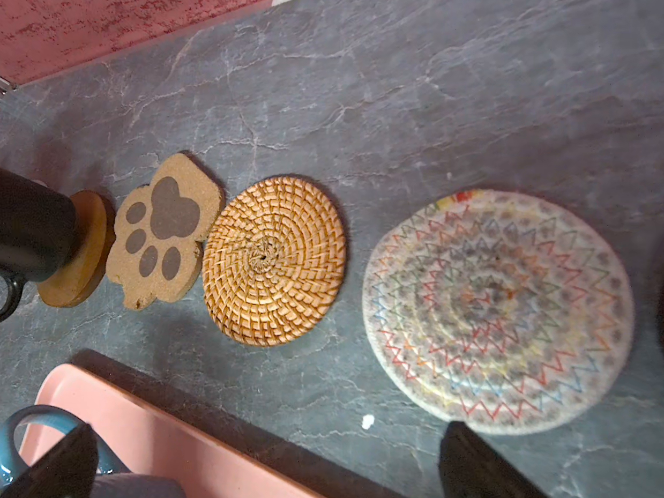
How far from the camera would you say the paw coaster @ (161, 229) is? -> ~27.3 cm
What's the depth to the brown disc @ (88, 252)? -> ~29.4 cm
From where this photo was taken, how far away is the point at (494, 250)? -> ~18.9 cm
What's the depth of the point at (544, 383) in this frame? -> ~16.9 cm
quick check: the point at (157, 322) or the beige woven coaster @ (498, 312) closer to cam? -> the beige woven coaster @ (498, 312)
The point at (225, 126): more than 20 cm from the lens or not? Reply YES or NO. -> YES
Which is further off, the point at (38, 477) or the point at (86, 108)? -> the point at (86, 108)
the depth at the point at (81, 370)? -> ~26.0 cm
